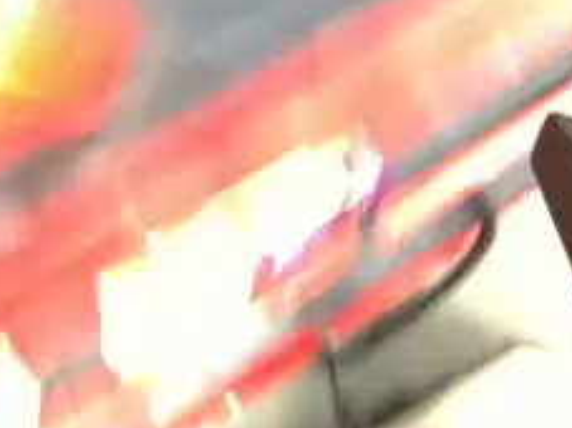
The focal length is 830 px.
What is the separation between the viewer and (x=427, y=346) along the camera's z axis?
1093mm

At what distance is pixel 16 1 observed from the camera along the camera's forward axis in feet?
0.606

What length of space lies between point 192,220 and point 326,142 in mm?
45

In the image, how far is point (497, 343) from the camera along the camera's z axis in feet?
3.635

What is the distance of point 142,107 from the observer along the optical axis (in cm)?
20.9

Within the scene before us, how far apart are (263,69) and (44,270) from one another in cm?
7.8

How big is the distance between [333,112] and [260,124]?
0.081ft

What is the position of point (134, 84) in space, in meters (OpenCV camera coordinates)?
(-0.039, -0.033, 0.210)

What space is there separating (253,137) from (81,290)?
0.065 m

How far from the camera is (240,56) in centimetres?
21.5

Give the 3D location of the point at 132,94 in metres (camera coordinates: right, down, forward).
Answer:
(-0.040, -0.030, 0.210)

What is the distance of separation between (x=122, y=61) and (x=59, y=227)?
4.6cm

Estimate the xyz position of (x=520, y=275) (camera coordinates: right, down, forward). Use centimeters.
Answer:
(29.6, 7.9, 114.2)

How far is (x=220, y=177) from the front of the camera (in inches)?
9.07

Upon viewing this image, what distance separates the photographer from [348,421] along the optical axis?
3.440 ft

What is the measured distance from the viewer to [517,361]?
38.31 inches

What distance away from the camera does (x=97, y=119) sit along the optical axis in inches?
8.15
